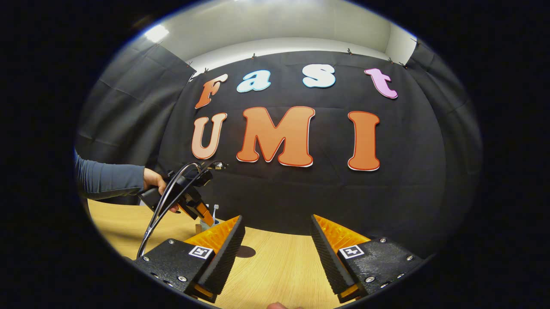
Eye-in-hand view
Looking through the camera, the cup at [204, 226] is about 374 mm away.
Along the camera's viewing axis, the spot at [341, 234] is 94 mm out.
The coaster at [245, 251] appears at a camera distance of 382 mm.
Measured from the camera, the closer of the spot at [247, 214] and the spot at [197, 150] is the spot at [247, 214].
The camera is separated from the spot at [300, 233] by 573 mm.
The direct distance between the cup at [204, 226] and the coaster at [245, 251] works out to 179 mm.
From the look of it, the spot at [252, 199] is 648 mm from the camera.
The depth of the spot at [347, 208] is 526 mm.
